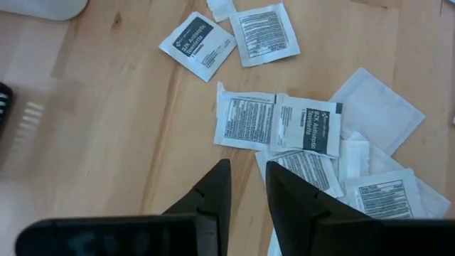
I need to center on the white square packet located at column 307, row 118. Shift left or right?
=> right
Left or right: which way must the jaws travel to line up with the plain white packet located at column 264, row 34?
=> right
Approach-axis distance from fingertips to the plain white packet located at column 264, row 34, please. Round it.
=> 13 cm
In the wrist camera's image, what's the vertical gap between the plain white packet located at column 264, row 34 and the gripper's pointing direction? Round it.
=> 7 cm up
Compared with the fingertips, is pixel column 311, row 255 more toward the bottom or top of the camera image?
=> bottom
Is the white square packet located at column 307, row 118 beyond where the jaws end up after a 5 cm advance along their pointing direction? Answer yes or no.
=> yes
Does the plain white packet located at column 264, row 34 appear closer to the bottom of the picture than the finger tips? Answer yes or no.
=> no
